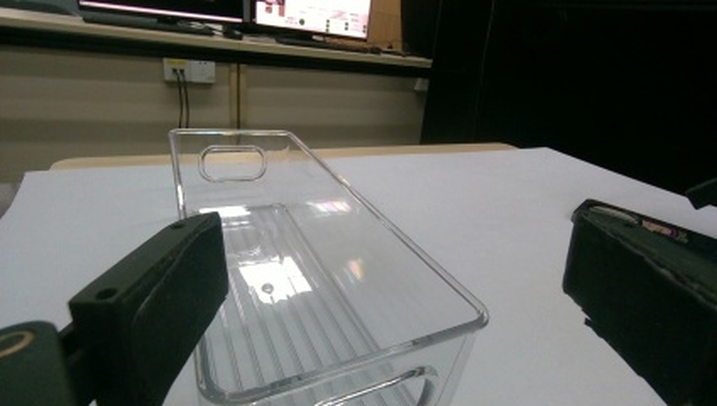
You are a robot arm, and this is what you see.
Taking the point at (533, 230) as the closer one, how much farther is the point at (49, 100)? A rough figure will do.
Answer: 78 centimetres
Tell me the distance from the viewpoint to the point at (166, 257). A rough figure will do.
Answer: 7 centimetres
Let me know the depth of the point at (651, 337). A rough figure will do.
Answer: 7 centimetres
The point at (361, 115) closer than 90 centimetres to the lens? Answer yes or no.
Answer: no
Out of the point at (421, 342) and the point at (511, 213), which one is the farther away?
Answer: the point at (511, 213)
